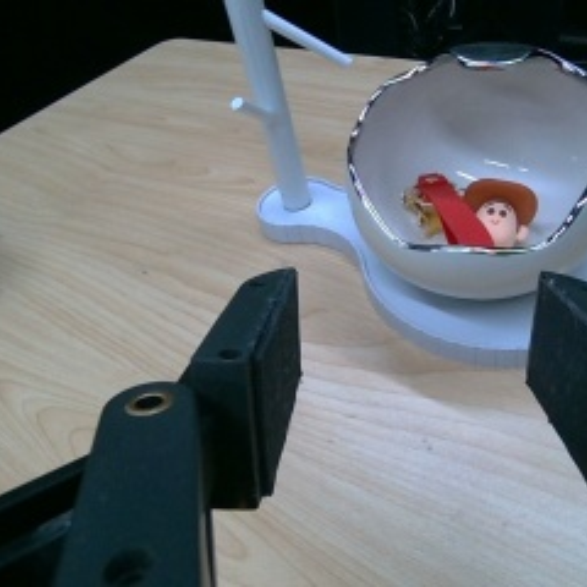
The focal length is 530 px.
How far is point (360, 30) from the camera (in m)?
1.514
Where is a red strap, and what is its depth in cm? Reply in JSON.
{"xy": [465, 231], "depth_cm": 25.3}
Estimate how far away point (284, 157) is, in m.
0.341
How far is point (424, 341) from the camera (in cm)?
28.1
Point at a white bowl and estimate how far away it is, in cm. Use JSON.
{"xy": [497, 113], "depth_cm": 31.0}
